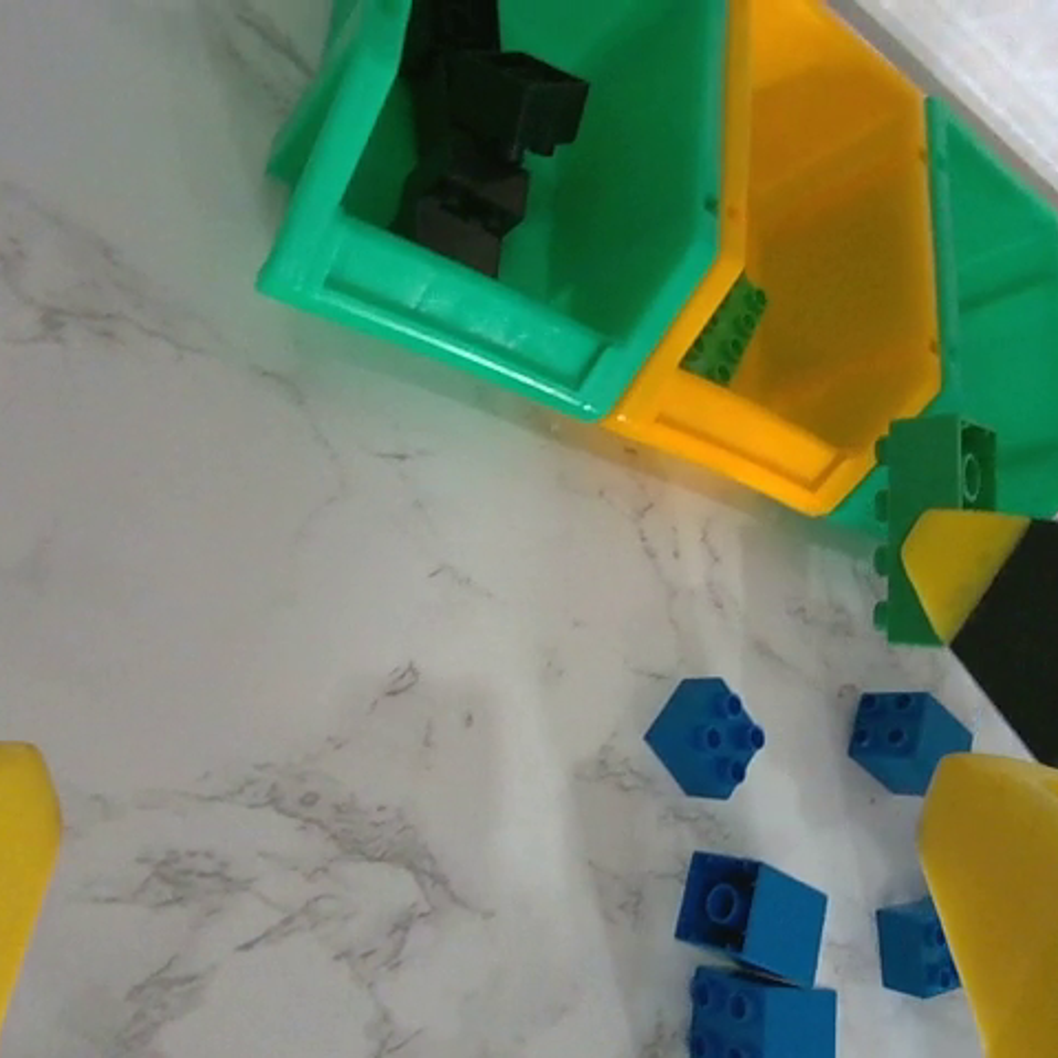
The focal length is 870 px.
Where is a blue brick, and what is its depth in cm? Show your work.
Position in the image: (750, 913)
Edges: (683, 892), (821, 938)
Size in pixels = sqrt((821 - 683)^2 + (938 - 892)^2) = 145 px
Physical size ≈ 4.9 cm
Depth = focal length * physical size / size in pixels = 870 * 4.9 / 145 = 29.4 cm
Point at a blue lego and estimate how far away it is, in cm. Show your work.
Position in the image: (699, 737)
Edges: (670, 697), (742, 781)
Size in pixels = sqrt((742 - 670)^2 + (781 - 697)^2) = 111 px
Physical size ≈ 3.8 cm
Depth = focal length * physical size / size in pixels = 870 * 3.8 / 111 = 29.8 cm
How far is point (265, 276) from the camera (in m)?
0.233
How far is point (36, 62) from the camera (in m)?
0.237
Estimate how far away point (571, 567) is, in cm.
31.1
